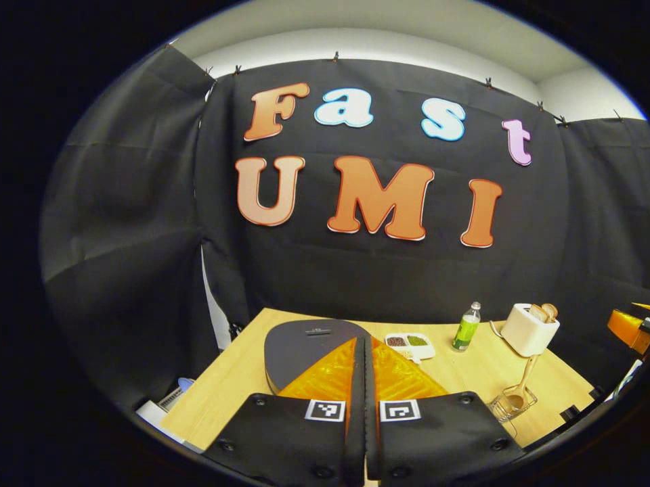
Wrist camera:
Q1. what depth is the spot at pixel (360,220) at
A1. 76.2 centimeters

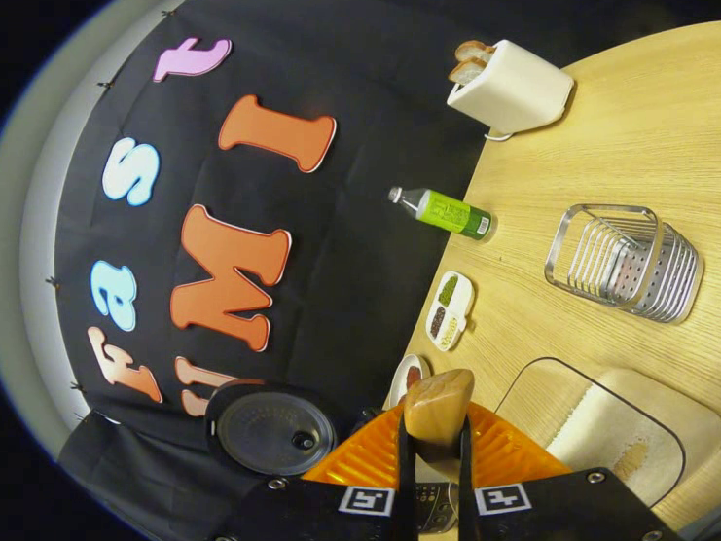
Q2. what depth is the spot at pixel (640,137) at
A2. 21.4 centimeters

